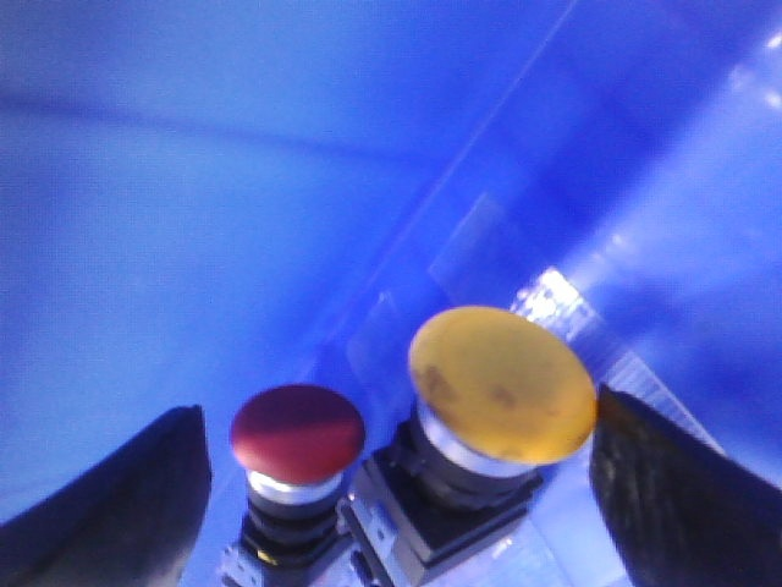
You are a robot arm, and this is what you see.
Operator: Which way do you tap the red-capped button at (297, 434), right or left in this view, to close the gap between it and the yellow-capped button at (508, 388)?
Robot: right
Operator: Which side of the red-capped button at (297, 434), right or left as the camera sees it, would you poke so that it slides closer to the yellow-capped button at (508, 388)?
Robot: left
